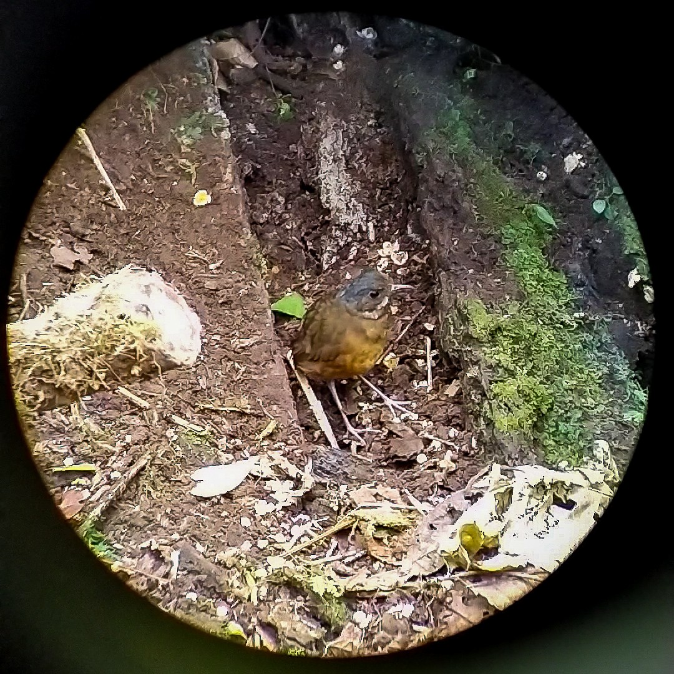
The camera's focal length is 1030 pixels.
(1) Judging from the image, how far is the dry brown leaf near (504,586) from the spot at (58,29), in inches? Just the number.
Solution: 25.7
(2) How far apart are the thin stick near (314,405) and the spot at (118,191) in real space, point to point, in inches? Just the number.
Solution: 11.6
(3) Tell me how far into the scene the thin stick near (314,405) sits, measured from the camera. [inches] Just the number.
Solution: 42.3
(4) How far away does the bird sit from the point where this was shot, in inches? Just the number.
Solution: 40.9
(5) Compute the depth of the dry brown leaf near (504,586) in camera coordinates. [inches] Just the number.
Solution: 38.6
(6) Hey, which is nearer the camera, the spot at (250,399) or the spot at (58,29)?
Solution: spot at (58,29)
(7) Compute the depth of the spot at (118,191) in camera coordinates. [inches] Just the number.
Solution: 40.2
